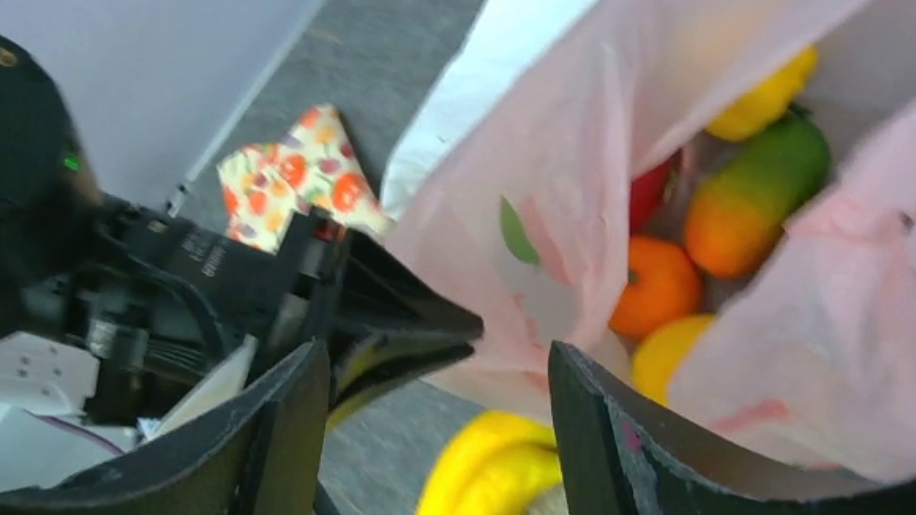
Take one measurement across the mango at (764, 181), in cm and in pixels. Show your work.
Physical span: about 11.9 cm
Opposite edges: (698, 266), (811, 121)
Span in the image = sqrt((811 - 698)^2 + (266 - 121)^2) = 184 px
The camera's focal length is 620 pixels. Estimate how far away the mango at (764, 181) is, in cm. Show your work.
Depth = focal length * physical span / span in the image = 620 * 11.9 / 184 = 40.1 cm
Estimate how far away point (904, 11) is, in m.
0.427
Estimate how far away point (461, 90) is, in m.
0.555
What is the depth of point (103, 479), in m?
0.072
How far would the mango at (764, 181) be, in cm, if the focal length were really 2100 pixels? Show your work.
Depth = focal length * physical span / span in the image = 2100 * 11.9 / 184 = 135.8 cm
